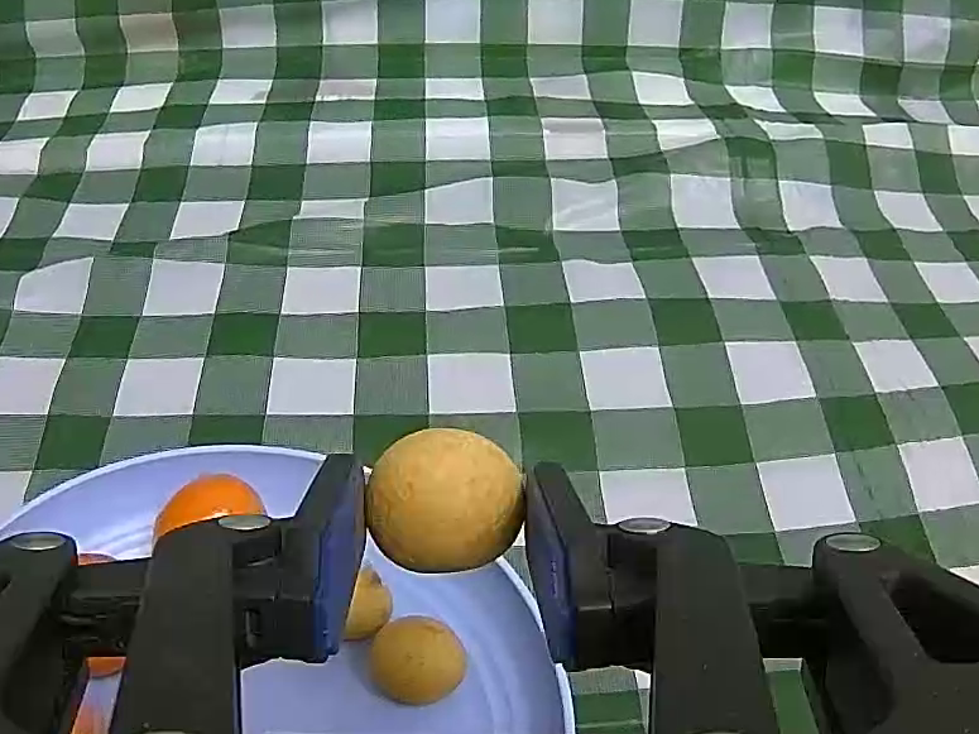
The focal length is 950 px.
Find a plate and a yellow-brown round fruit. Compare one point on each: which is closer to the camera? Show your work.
Plate: pixel (514, 687), depth ≈ 25.9 cm
Yellow-brown round fruit: pixel (444, 505), depth ≈ 13.7 cm
Comparison: 13.7 < 25.9
Closer: yellow-brown round fruit
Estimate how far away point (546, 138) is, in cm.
50.5
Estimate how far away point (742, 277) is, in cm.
42.5
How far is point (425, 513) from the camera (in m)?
0.14
